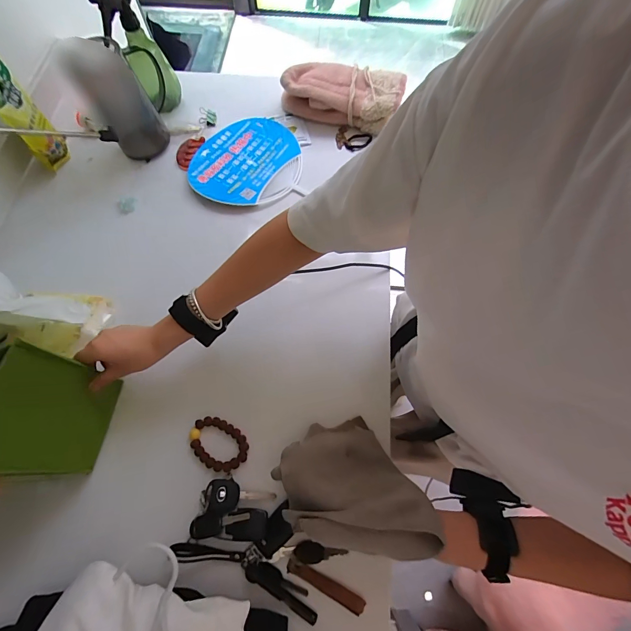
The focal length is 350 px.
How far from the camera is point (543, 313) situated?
22.8 cm

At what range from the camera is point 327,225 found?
13.21 inches

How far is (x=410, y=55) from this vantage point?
7.392 feet

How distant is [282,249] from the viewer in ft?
1.330

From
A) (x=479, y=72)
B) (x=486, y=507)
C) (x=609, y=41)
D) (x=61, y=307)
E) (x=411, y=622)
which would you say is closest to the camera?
(x=609, y=41)

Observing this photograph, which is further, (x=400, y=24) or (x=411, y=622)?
(x=400, y=24)

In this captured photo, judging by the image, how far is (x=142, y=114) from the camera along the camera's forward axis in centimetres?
64.9

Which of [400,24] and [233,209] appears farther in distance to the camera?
[400,24]

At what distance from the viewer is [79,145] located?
0.669 metres

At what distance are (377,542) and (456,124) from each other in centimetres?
37.1

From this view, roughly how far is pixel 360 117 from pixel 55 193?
59.6cm

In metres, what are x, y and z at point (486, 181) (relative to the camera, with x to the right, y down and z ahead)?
(0.115, -0.090, 0.234)

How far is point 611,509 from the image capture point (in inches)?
8.84

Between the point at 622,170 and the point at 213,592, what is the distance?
21.18 inches

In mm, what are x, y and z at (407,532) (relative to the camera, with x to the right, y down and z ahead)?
(91, 215, 345)

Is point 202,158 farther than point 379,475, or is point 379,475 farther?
point 202,158

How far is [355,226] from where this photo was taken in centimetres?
33.2

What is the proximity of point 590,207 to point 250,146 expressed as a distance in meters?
0.642

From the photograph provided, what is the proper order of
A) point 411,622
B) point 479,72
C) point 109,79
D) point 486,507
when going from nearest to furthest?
point 479,72
point 486,507
point 109,79
point 411,622

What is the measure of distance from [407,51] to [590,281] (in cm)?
270.2

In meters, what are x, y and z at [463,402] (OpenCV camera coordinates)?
(0.150, 0.089, 0.353)

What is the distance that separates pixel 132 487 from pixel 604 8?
0.626 meters

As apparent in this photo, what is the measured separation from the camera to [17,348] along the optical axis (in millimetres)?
342
